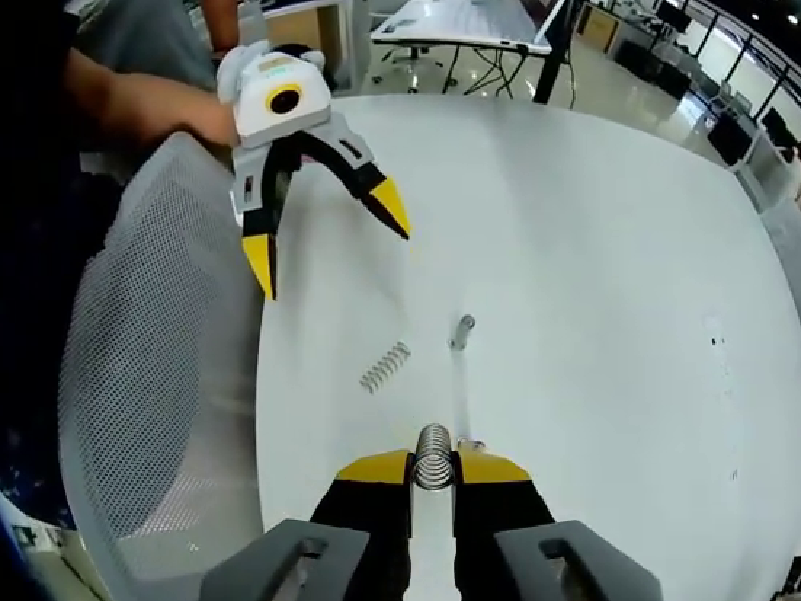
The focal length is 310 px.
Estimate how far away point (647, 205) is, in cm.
38.6
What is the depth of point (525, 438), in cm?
25.6
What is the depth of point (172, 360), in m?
0.22
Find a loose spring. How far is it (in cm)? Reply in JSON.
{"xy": [384, 364], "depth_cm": 27.7}
